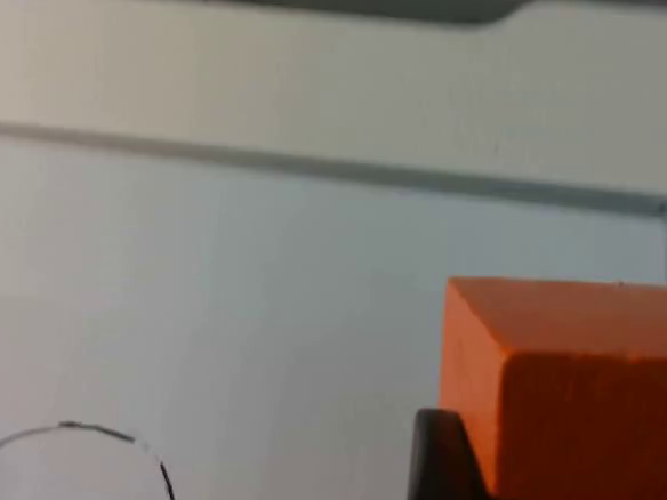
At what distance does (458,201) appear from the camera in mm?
435

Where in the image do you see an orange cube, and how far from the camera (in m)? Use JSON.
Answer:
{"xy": [578, 392], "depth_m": 0.085}

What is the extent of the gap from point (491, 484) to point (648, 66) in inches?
17.43

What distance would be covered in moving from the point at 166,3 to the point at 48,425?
0.303 m

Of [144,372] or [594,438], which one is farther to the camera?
[144,372]

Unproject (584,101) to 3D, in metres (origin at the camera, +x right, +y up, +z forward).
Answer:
(0.162, 0.096, 0.456)

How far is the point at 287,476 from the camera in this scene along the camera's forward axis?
15.02 inches

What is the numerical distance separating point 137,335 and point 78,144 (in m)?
0.142

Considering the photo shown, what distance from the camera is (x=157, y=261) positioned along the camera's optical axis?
435mm

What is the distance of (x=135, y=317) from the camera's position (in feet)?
1.385

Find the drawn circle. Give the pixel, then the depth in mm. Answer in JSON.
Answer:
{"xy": [121, 456], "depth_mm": 391}

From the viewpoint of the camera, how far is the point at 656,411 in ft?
0.278

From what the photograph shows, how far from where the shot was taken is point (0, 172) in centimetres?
46.7

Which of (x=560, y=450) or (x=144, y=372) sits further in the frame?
(x=144, y=372)

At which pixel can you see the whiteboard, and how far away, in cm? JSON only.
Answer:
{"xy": [258, 290], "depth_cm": 42.4}

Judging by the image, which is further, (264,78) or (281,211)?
(264,78)

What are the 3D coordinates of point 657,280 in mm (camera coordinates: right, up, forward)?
(189, -18, 409)

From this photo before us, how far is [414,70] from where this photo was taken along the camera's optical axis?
1.558ft

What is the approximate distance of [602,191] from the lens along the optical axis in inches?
16.98

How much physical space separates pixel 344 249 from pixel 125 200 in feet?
0.480
